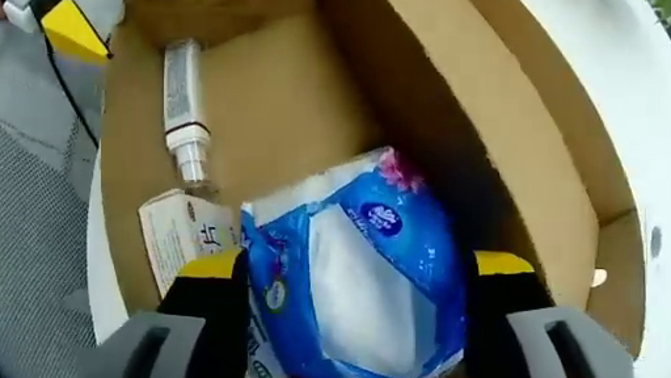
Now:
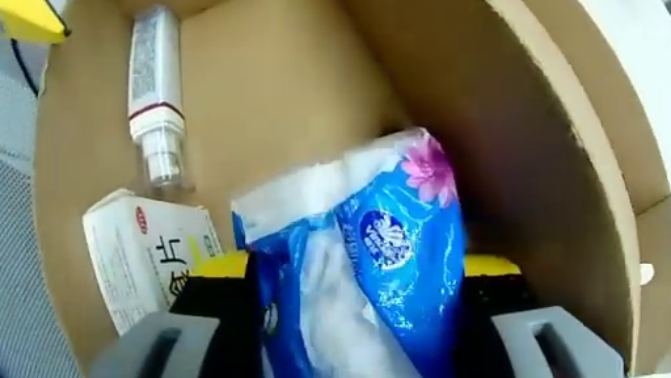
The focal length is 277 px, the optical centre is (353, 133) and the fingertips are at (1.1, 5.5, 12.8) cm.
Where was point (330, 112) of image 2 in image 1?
[327, 132]
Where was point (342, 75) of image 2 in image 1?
[337, 103]
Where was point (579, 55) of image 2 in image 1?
[547, 89]
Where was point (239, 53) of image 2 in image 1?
[254, 82]
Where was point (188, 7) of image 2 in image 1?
[210, 38]
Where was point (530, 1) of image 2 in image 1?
[503, 41]
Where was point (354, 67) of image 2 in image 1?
[346, 96]
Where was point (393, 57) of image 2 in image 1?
[376, 89]
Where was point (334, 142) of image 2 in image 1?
[329, 156]
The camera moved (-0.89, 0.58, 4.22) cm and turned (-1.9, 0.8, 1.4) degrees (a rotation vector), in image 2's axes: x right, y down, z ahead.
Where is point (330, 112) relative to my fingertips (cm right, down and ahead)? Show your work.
Match in image 1: (327, 132)
Lens distortion: too large to triangulate
Depth ≈ 14.6 cm
Right of the camera = (x - centre x) · depth / focal length = (330 - 353) · 14.6 / 277 = -1.2 cm
Down from the camera = (y - centre y) · depth / focal length = (112 - 133) · 14.6 / 277 = -1.1 cm
From the fingertips = (right, down, depth) - fingertips = (-1.2, -1.1, 14.6) - (1.1, 5.5, 12.8) = (-2.3, -6.6, 1.8) cm
Is that point where the fingertips would close? no
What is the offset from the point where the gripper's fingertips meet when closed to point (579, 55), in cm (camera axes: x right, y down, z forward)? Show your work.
Match in image 1: (547, 89)
Lens distortion: too large to triangulate
Depth ≈ 14.1 cm
Right of the camera ≈ 15.9 cm
Down from the camera ≈ -5.5 cm
From the fingertips = (right, down, depth) - fingertips = (15.9, -5.5, 14.1) - (1.1, 5.5, 12.8) = (14.8, -11.0, 1.3) cm
Is that point where the fingertips would close? no
